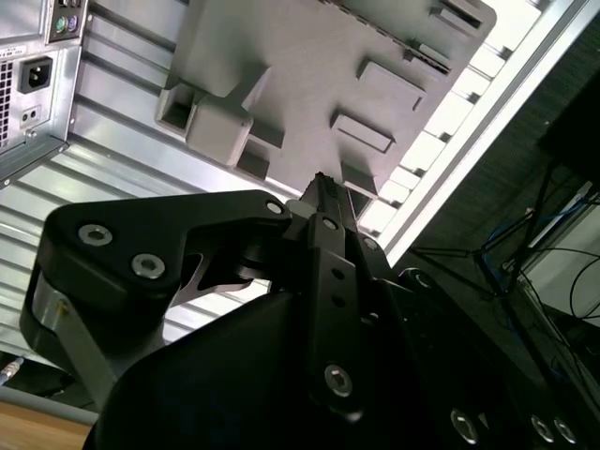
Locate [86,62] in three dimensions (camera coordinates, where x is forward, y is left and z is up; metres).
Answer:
(0.316, 0.183, 0.138)

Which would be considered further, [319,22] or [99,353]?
[319,22]

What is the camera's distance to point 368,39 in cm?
29.2

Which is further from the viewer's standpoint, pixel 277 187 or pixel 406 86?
pixel 277 187

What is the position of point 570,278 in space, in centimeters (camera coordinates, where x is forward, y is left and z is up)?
(128.5, -95.1, -19.6)

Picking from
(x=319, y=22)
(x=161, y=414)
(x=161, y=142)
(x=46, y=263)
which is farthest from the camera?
(x=161, y=142)

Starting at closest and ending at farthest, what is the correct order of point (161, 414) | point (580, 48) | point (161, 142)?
point (161, 414), point (161, 142), point (580, 48)

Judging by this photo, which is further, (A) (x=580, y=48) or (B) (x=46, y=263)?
(A) (x=580, y=48)

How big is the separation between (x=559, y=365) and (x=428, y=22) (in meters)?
1.144

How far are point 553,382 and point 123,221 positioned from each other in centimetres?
108.6

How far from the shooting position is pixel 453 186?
0.362m

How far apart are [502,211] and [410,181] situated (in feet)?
3.712

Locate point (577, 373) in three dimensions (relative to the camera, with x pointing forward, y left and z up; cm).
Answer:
(99.5, -75.4, -40.9)

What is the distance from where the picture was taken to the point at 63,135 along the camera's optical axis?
34.2cm

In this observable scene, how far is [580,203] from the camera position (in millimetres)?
1016

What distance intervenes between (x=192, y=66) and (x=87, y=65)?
0.094 m

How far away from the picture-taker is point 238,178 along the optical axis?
1.213ft

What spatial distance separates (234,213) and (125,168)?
0.310 metres

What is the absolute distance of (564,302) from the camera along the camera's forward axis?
4.415 ft

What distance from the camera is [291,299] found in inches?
3.48

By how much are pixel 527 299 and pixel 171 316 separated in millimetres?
1057

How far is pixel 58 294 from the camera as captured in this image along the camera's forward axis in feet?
0.245

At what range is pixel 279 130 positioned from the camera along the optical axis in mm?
334
